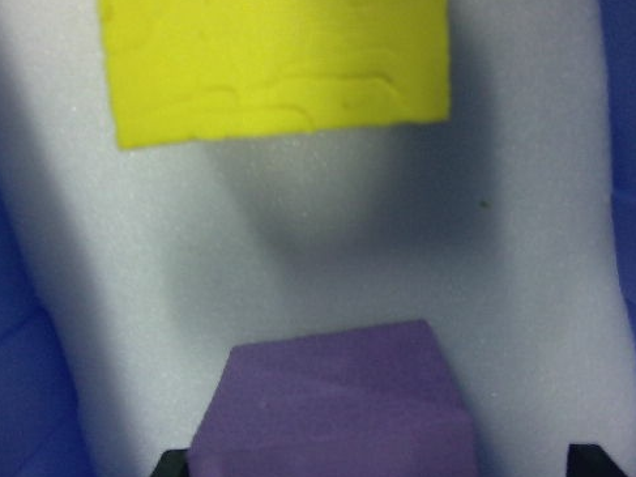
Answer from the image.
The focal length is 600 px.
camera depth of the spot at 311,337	17.9 centimeters
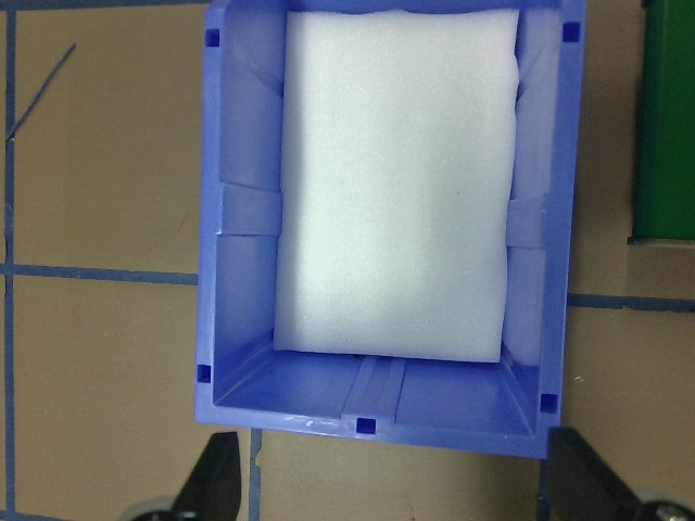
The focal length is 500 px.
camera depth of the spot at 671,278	37.7 centimeters
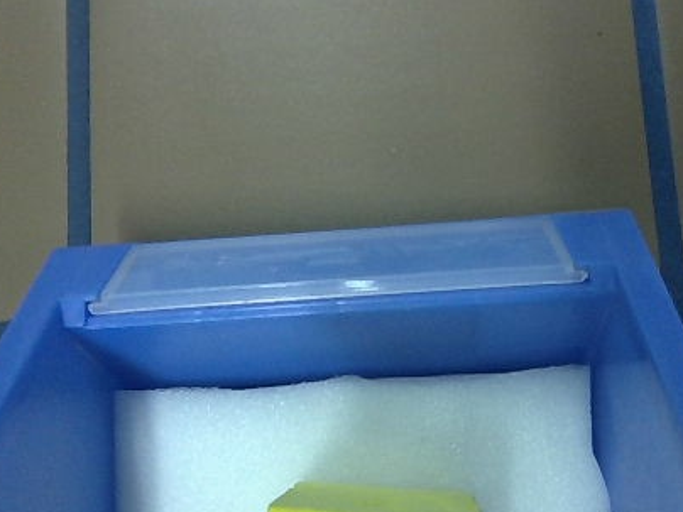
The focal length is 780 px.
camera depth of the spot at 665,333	20.9 centimeters
